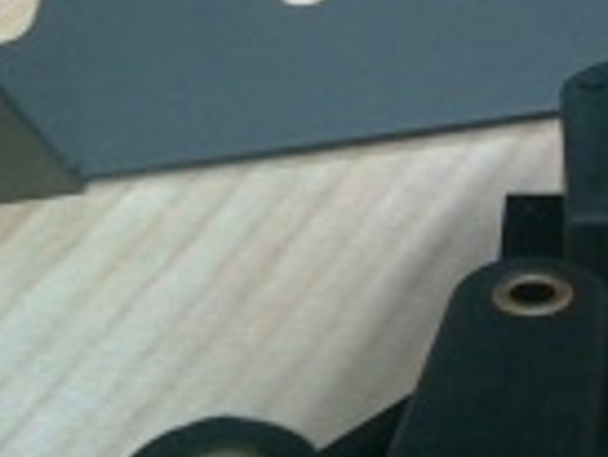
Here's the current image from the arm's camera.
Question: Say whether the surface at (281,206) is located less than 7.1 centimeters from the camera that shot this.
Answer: no

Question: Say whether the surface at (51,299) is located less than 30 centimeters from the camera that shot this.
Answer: yes

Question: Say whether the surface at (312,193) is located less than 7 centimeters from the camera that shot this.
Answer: no

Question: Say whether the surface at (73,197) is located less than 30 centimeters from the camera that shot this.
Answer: yes

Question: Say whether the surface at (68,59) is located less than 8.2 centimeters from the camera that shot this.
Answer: no

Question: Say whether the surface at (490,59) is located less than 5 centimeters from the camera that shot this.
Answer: no

